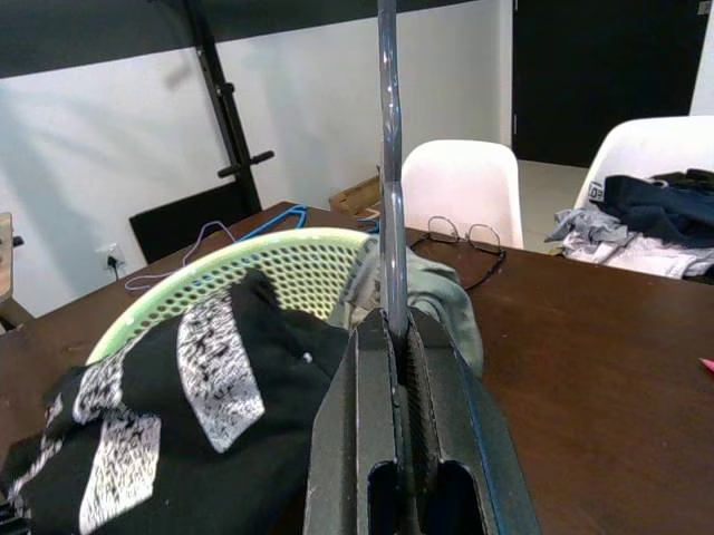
1. Which is nearer to the camera, would you say: the spot at pixel [411, 497] or the spot at pixel [532, 309]?
[A] the spot at pixel [532, 309] [B] the spot at pixel [411, 497]
B
2. Compute the depth of the spot at pixel [103, 454] in camera coordinates.
[A] 53.6 cm [B] 28.3 cm
B
3. From where the camera sits, does the spot at pixel [573, 372] lie nearer than the spot at pixel [309, 356]?
[A] Yes [B] No
B
4. Camera distance of the spot at pixel [683, 172]?
[A] 128.3 cm [B] 90.6 cm [C] 45.1 cm [D] 64.0 cm
B
5. the depth at the spot at pixel [176, 357]?
[A] 41.4 cm [B] 62.4 cm [C] 27.5 cm
C
6. how far is it the spot at pixel [103, 454] to the spot at pixel [683, 172]
[A] 108.1 cm [B] 59.1 cm
A
7. How long would a straight line from the spot at pixel [309, 356] to the spot at pixel [411, 497] be?
[A] 16.3 cm [B] 24.0 cm
B
